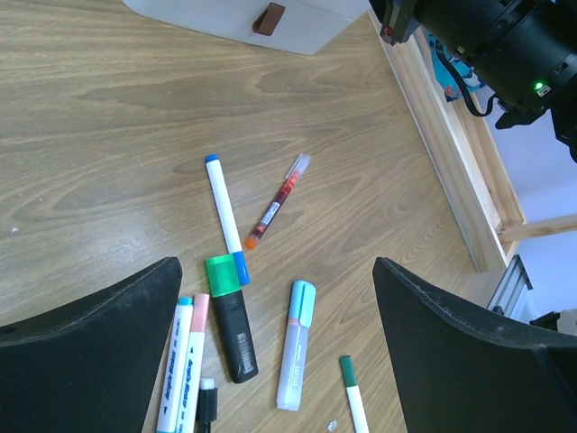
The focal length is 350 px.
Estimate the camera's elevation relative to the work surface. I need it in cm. 27.5cm
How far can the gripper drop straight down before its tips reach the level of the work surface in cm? 16.0cm
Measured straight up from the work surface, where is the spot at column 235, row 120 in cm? 0.0cm
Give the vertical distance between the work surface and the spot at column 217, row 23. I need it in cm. 1.7cm
